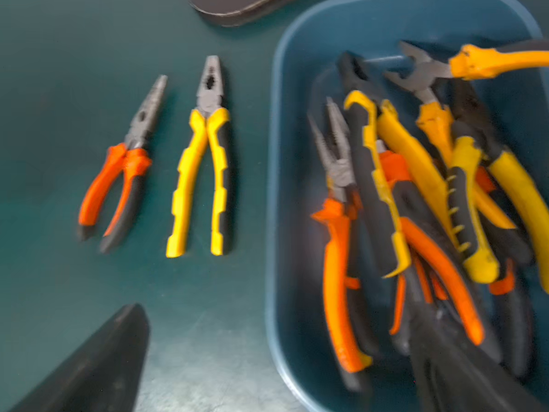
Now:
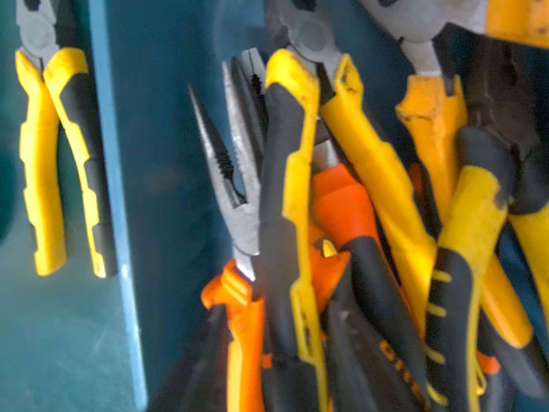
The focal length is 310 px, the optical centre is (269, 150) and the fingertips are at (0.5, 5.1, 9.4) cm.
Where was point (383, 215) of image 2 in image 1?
[415, 173]
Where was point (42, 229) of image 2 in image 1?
[180, 219]
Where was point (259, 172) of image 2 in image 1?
[348, 141]
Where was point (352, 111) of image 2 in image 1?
[393, 120]
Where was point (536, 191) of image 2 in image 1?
[496, 148]
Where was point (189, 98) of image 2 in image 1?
[307, 118]
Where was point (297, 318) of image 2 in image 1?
[377, 183]
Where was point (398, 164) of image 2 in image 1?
[420, 146]
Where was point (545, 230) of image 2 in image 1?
[505, 165]
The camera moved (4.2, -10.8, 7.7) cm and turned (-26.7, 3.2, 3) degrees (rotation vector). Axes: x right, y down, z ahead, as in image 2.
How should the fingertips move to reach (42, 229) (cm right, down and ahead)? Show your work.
Match in image 1: (180, 219)
Lens distortion: small
With the camera's turn undone = (180, 219) rotated by (26.7, -3.2, -3) degrees = (160, 77)
Shift in y = 77 - 229 = -152 px
Pixels from centre = 77 - 150 = -73 px
Depth = (focal length × move down - pixels from centre × move ahead) / shift = (310 × (-10.8) - (-73) × 7.7) / (-152) = (-3348 - (-562.1)) / (-152) = -2785.9 / (-152) = 18.3 cm
Right of the camera ≈ -13.4 cm
Down from the camera ≈ 4.4 cm
Offset = (right, down, depth) - fingertips = (-13.4, 4.4, 18.3) - (0.5, 5.1, 9.4) = (-13.9, -0.7, 8.9) cm
Between the fingers? no
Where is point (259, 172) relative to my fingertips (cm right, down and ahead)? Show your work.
Match in image 1: (348, 141)
Lens distortion: small
With the camera's turn undone = (348, 141) rotated by (26.7, -3.2, -3) degrees = (334, -21)
Shift in y = -21 - 172 = -193 px
Pixels from centre = -21 - 150 = -171 px
Depth = (focal length × move down - pixels from centre × move ahead) / shift = (310 × (-10.8) - (-171) × 7.7) / (-193) = (-3348 - (-1316.7)) / (-193) = -2031.3 / (-193) = 10.5 cm
Right of the camera = (x - centre x) × depth / focal length = (259 - 269) × 10.5 / 310 = -0.3 cm
Down from the camera = (y - centre y) × depth / focal length = (172 - 150) × 10.5 / 310 = 0.7 cm
Offset = (right, down, depth) - fingertips = (-0.3, 0.7, 10.5) - (0.5, 5.1, 9.4) = (-0.8, -4.4, 1.1) cm
Between the fingers? no
